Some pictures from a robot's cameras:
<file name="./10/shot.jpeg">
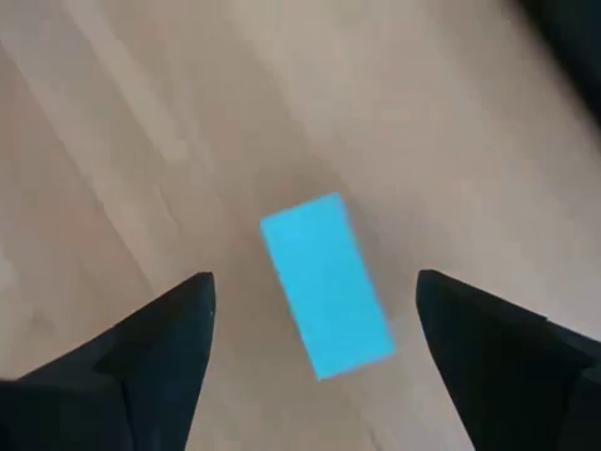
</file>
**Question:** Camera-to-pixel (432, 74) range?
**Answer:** 18.0cm

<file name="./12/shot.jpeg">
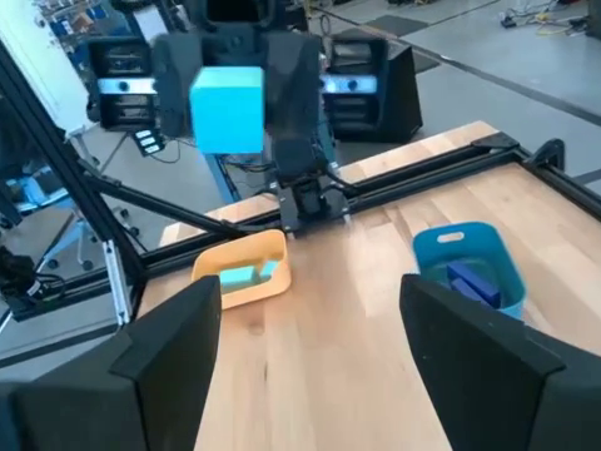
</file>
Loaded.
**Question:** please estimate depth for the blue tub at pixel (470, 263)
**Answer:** 55.6cm

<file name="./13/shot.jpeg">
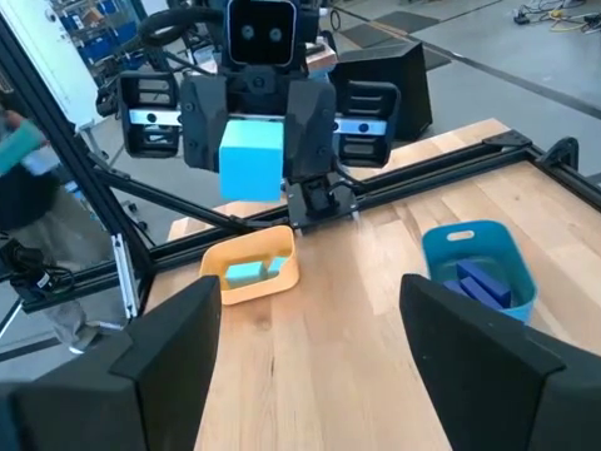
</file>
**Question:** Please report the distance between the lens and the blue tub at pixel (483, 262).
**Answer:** 54.9cm

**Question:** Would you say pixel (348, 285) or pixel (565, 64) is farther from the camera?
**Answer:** pixel (565, 64)

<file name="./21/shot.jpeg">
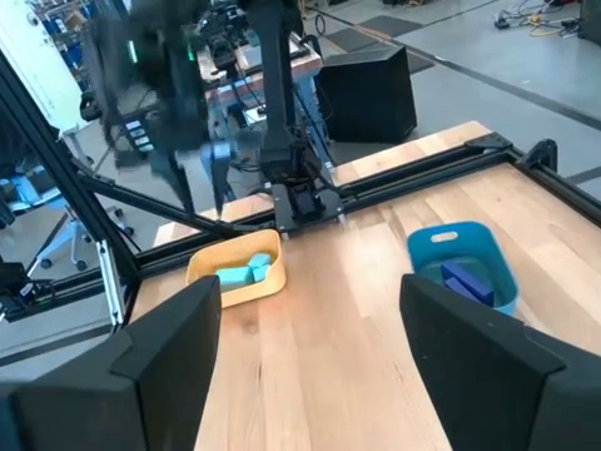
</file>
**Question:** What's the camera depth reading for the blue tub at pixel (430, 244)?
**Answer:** 56.5cm

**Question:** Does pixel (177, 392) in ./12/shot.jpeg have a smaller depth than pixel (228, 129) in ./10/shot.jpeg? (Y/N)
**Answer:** Y

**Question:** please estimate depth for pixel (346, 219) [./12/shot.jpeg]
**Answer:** 73.8cm

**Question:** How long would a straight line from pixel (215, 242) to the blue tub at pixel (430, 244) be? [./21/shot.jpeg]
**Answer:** 39.1cm

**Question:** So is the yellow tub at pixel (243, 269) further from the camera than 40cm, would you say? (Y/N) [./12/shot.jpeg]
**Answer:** Y

